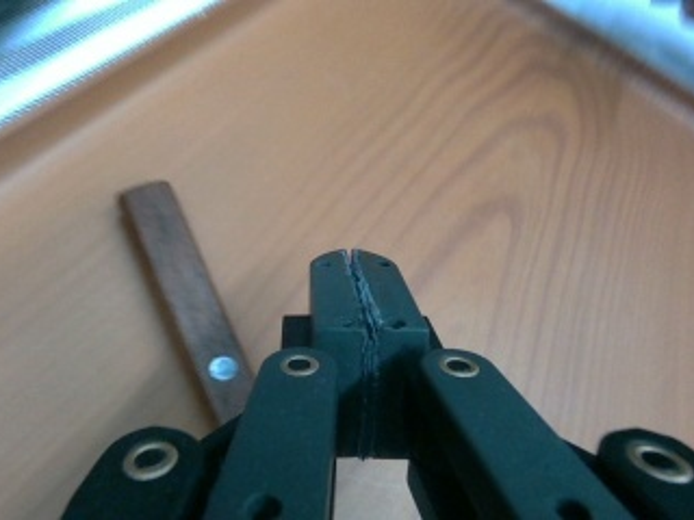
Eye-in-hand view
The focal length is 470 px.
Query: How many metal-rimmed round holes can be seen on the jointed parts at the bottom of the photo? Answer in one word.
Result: four
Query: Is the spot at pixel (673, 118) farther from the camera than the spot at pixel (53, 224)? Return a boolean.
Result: true
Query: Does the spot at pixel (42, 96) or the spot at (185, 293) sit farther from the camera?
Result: the spot at pixel (42, 96)
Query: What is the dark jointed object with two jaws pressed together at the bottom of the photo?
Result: a gripper
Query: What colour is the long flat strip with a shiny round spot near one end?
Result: dark brown
